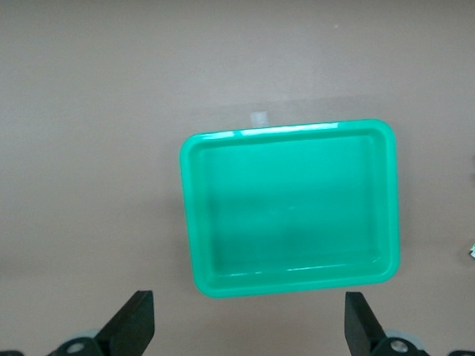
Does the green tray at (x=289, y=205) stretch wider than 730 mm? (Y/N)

N.

